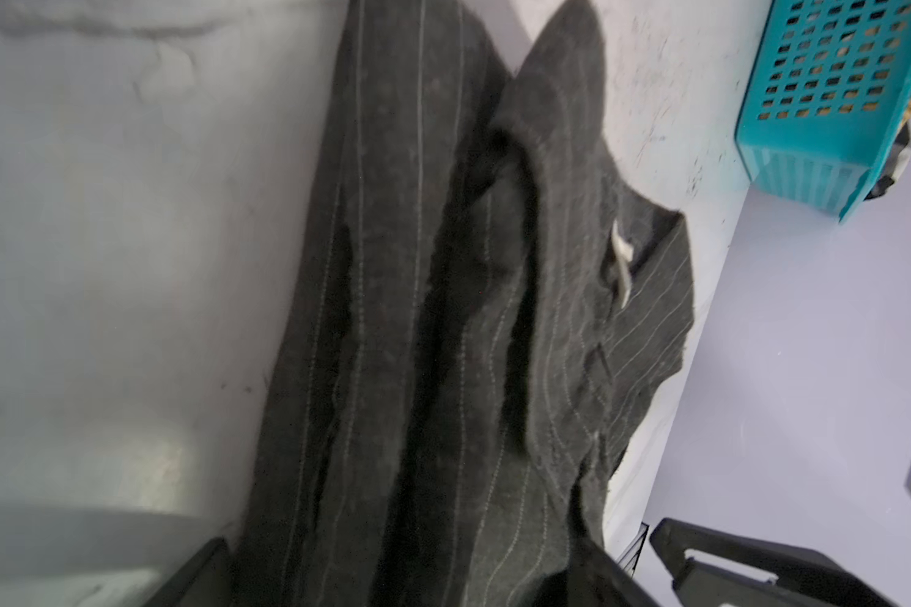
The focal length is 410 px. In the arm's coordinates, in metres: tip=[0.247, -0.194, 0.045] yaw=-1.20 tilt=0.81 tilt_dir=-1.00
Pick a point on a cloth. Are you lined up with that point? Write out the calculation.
Cloth: at (471, 371)
Spot straight below the gripper: (403, 568)
Offset right in the picture ≈ 0.012 m
Offset up in the picture ≈ 0.045 m
Picture right, in the arm's axes = (cos(yaw), sin(yaw)) = (cos(-1.20), sin(-1.20)) = (0.362, -0.932)
Picture up, in the arm's axes = (-sin(yaw), cos(yaw)) = (0.932, 0.362)
Move = offset right × picture right + offset up × picture up = 0.012 × (0.362, -0.932) + 0.045 × (0.932, 0.362) = (0.046, 0.005) m
New position = tip + move = (0.247, -0.194) + (0.046, 0.005) = (0.293, -0.189) m
Length of the move = √(0.046² + 0.005²) = 0.046 m
Lined up (within 0.02 m)? 0.046 ≥ 0.02, so no
